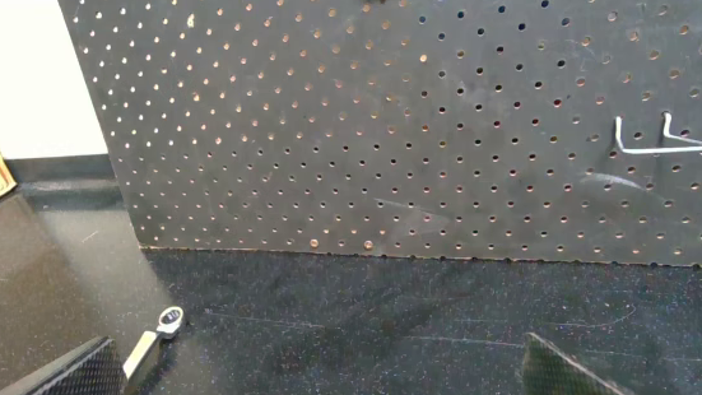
For the small bracket at pixel (700, 145) versus the pegboard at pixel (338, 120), the item nearer the tool tip is the pegboard.
